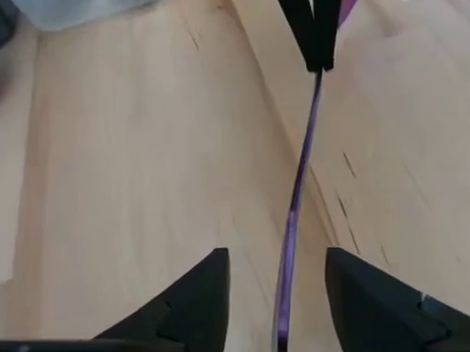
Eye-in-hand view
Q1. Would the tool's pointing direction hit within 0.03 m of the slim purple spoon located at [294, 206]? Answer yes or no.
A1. yes

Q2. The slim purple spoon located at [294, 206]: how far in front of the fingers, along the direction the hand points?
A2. 2.3 in

